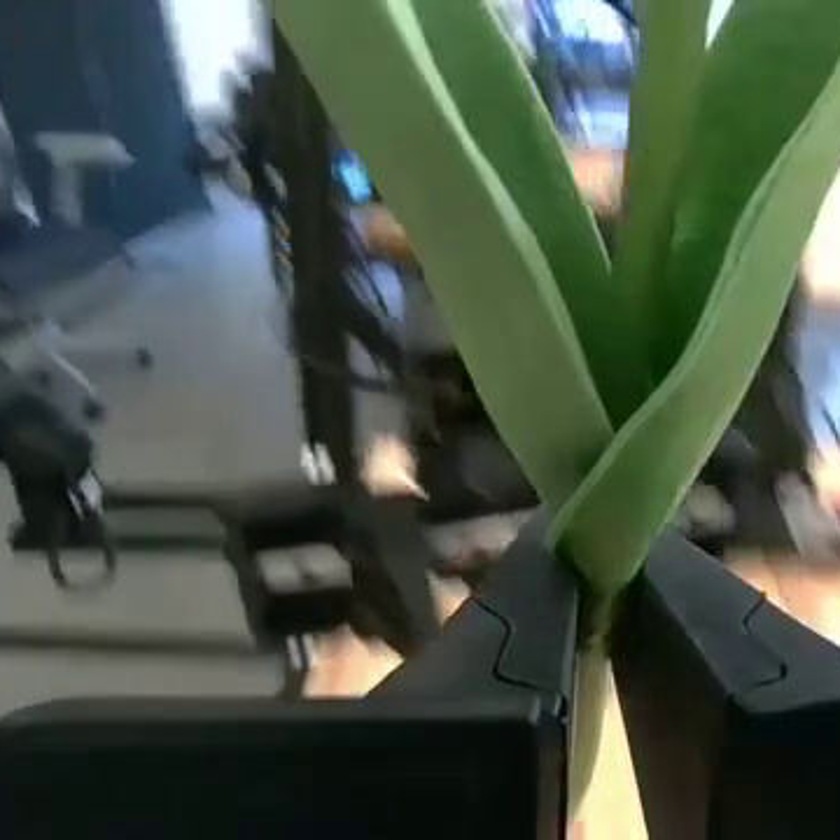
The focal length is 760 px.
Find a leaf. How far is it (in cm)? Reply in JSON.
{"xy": [358, 38], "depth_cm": 7.6}
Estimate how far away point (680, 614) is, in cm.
7.1
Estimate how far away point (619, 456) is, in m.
0.085
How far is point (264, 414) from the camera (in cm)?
246.7
